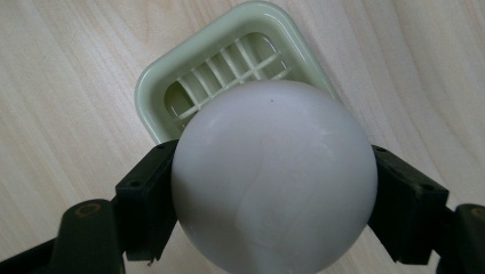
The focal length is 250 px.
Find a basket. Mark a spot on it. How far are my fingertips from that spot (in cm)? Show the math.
Where the fingertips would meet: at (261, 151), depth ≈ 11.2 cm
Basket: at (173, 74), depth ≈ 11.8 cm
Ahead = object depth - fingertip depth = 11.8 - 11.2 = 0.6 cm
Right of the fingertips ≈ -4.2 cm
Down from the fingertips ≈ -3.6 cm
Distance = sqrt(ahead^2 + right^2 + down^2) = sqrt(0.6^2 + (-4.2)^2 + (-3.6)^2) = 5.6 cm
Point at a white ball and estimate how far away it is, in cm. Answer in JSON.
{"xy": [272, 176], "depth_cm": 6.8}
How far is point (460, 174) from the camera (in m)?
0.148
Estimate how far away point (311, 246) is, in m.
0.070
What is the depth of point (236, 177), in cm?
6.9
